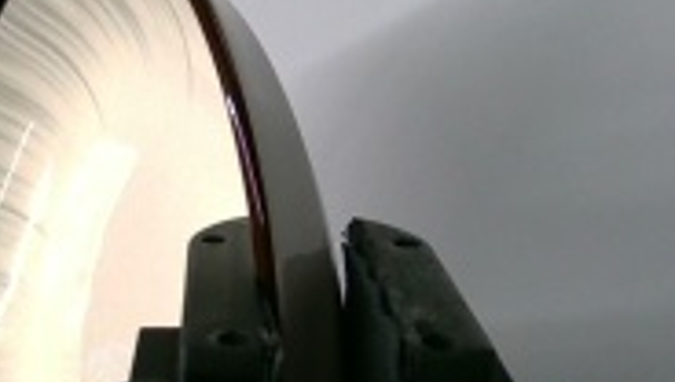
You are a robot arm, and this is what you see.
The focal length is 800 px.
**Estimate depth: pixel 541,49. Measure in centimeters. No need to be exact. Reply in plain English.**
From the lens, pixel 541,49 is about 24 cm away.

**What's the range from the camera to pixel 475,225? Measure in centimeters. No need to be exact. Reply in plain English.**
Looking through the camera, pixel 475,225 is about 24 cm away.

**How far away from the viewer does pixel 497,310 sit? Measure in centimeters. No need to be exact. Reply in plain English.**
From the viewpoint of this photo, pixel 497,310 is 22 cm away.

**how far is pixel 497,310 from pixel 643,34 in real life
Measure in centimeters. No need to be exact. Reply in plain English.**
Pixel 497,310 lies at a distance from pixel 643,34 of about 8 cm.

